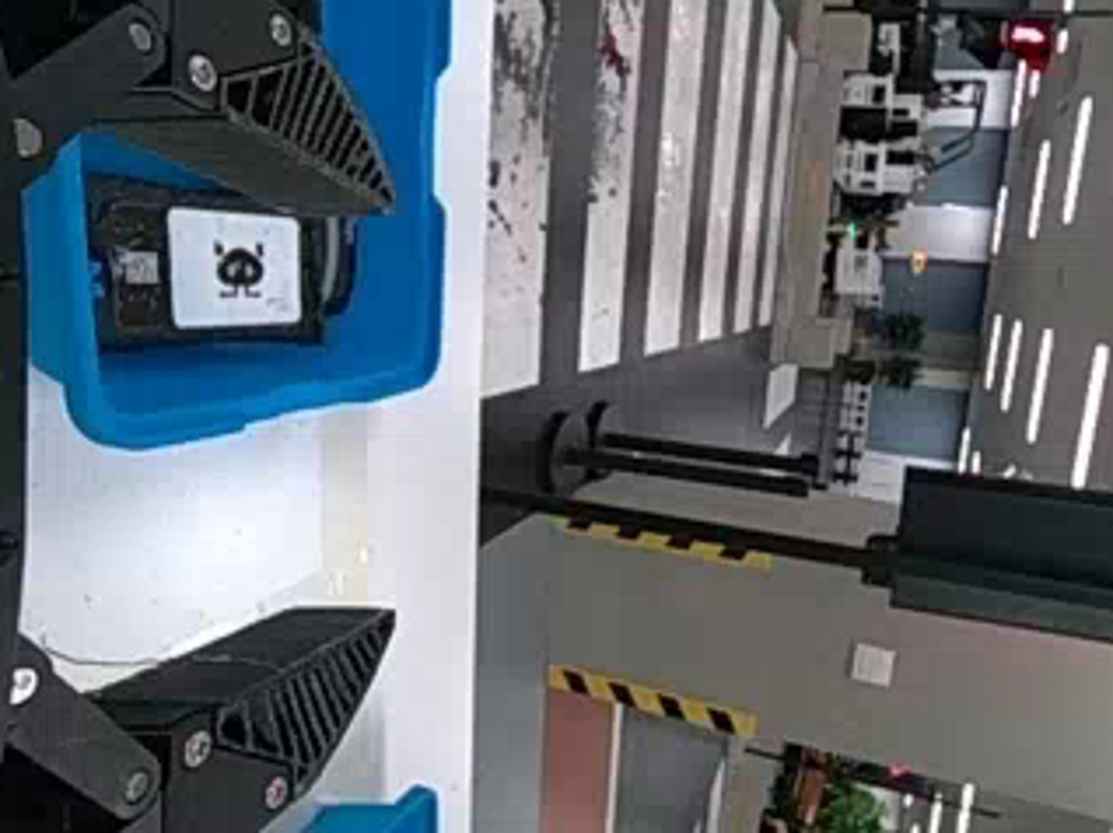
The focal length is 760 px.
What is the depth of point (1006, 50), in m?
6.020
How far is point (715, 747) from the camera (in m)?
6.570
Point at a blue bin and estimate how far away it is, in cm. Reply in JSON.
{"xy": [162, 397], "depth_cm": 33.6}
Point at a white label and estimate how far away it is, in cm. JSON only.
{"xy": [236, 250], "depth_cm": 37.7}
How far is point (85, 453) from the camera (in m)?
0.365
